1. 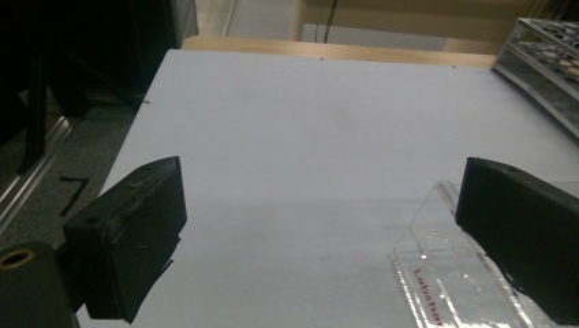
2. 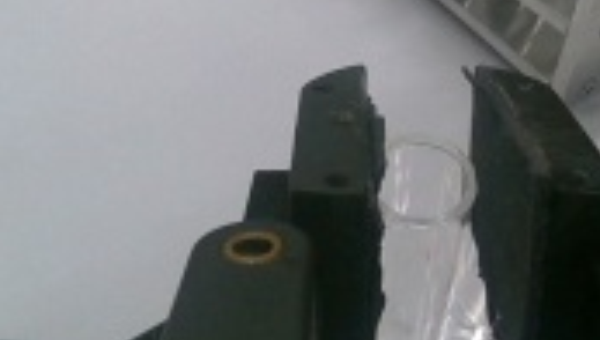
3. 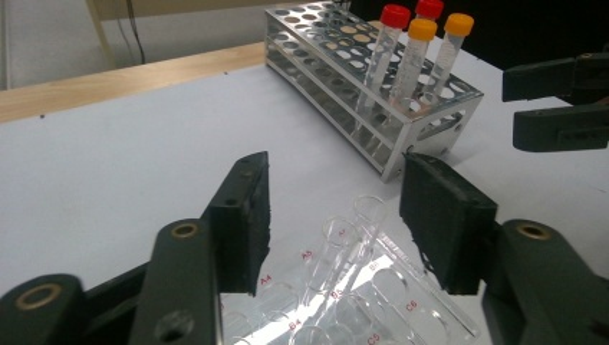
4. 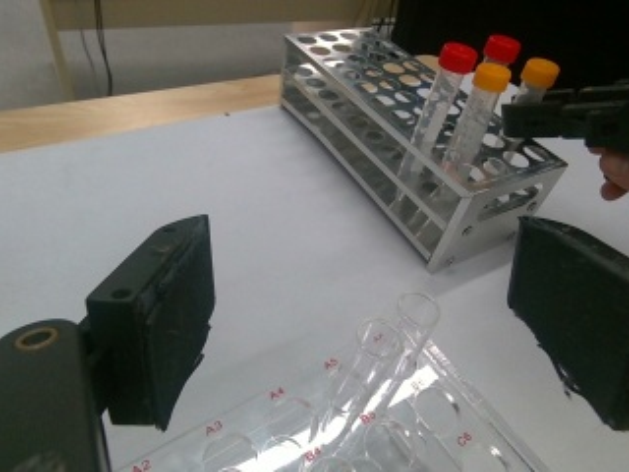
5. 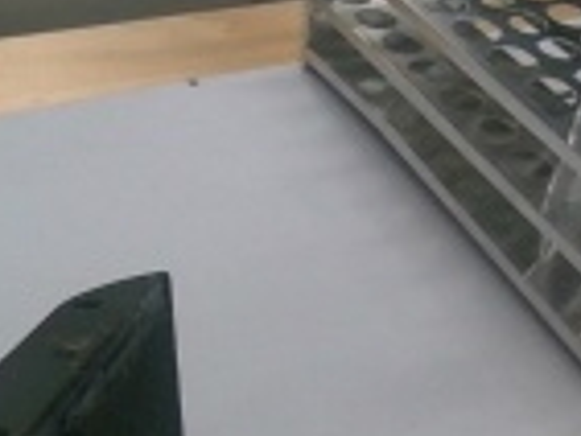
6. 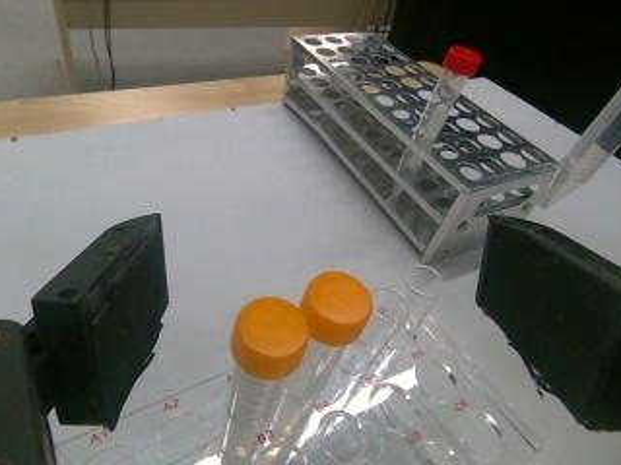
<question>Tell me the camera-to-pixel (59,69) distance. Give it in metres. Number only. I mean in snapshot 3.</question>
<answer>1.631</answer>
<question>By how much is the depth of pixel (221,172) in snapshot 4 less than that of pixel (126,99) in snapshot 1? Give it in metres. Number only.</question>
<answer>0.920</answer>
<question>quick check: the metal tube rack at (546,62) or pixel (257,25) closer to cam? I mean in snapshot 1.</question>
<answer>metal tube rack at (546,62)</answer>
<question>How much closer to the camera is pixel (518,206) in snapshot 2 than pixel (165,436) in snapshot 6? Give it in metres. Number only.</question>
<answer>0.049</answer>
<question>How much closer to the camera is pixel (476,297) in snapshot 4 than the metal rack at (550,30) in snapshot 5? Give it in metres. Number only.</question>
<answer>0.057</answer>
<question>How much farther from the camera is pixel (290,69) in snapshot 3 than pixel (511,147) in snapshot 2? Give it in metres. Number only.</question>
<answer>0.293</answer>
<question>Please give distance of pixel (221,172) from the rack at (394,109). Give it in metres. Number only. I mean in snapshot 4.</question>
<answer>0.146</answer>
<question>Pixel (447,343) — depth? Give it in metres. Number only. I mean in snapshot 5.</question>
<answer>0.314</answer>
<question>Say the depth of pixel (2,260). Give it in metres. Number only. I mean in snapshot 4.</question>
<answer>0.260</answer>
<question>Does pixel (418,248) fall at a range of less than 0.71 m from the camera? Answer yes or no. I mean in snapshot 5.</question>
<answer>yes</answer>
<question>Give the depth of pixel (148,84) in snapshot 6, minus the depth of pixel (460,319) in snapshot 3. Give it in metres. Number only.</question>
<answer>1.648</answer>
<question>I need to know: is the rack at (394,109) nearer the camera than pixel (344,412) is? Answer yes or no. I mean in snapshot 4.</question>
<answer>no</answer>
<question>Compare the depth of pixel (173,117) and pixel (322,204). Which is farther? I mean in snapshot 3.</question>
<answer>pixel (173,117)</answer>
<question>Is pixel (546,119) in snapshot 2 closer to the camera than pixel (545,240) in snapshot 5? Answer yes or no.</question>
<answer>yes</answer>
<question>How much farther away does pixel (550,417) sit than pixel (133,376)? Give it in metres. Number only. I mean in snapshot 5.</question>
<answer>0.207</answer>
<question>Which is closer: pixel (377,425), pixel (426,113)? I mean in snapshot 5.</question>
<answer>pixel (377,425)</answer>
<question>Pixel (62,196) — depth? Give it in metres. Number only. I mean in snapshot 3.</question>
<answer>0.248</answer>
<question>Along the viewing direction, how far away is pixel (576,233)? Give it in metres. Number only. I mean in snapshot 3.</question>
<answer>0.275</answer>
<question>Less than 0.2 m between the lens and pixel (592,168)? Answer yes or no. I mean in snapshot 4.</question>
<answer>no</answer>
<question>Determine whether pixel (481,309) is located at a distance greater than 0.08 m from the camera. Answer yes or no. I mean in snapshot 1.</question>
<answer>yes</answer>
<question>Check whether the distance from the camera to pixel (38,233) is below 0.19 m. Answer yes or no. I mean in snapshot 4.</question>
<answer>no</answer>
